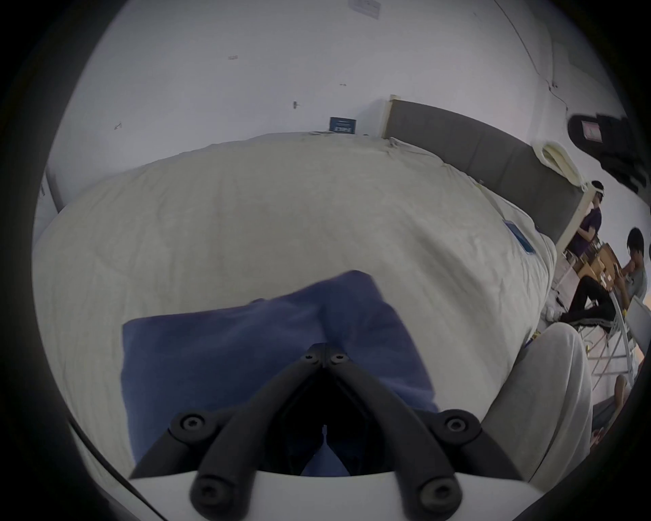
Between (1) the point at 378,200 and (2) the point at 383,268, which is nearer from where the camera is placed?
(2) the point at 383,268

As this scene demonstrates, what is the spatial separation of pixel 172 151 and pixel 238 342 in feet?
3.552

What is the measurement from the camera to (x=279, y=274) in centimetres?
22.0

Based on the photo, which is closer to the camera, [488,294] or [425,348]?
[425,348]

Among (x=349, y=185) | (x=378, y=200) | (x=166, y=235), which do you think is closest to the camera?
(x=166, y=235)

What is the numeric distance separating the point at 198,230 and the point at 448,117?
1053mm

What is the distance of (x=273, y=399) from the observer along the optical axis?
0.058m

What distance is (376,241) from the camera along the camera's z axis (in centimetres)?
28.7

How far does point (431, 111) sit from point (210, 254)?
1.107 meters

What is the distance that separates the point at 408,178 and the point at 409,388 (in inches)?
21.80

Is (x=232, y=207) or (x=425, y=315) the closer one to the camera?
(x=425, y=315)

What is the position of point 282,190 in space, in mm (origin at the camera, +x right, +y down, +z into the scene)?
(-87, -139, 359)

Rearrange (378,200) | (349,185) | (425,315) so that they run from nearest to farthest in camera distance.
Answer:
(425,315) → (378,200) → (349,185)

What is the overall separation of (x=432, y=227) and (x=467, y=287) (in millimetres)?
147

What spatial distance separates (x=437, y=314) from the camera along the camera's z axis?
0.685 feet

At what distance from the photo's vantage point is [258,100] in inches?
27.69

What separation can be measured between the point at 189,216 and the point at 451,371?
0.438 metres

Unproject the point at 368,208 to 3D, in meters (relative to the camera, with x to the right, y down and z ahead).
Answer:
(0.081, -0.101, 0.352)

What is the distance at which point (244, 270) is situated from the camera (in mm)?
216

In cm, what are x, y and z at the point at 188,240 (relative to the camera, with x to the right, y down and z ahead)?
(-20.2, -3.1, 23.6)

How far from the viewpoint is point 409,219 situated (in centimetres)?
34.7

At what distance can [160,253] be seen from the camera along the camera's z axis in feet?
0.691

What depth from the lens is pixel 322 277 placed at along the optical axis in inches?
8.89
